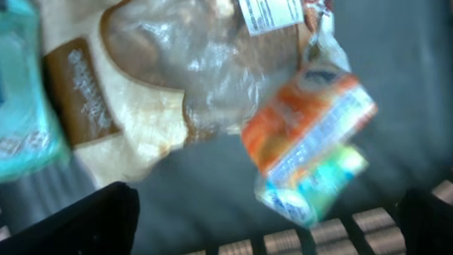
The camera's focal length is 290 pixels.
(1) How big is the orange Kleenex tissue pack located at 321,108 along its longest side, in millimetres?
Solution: 71 mm.
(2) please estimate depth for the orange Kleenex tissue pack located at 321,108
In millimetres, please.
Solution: 148 mm.
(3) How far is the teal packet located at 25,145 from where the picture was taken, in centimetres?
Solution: 18.0 cm.
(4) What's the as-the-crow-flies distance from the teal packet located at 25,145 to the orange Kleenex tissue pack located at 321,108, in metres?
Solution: 0.186 m.
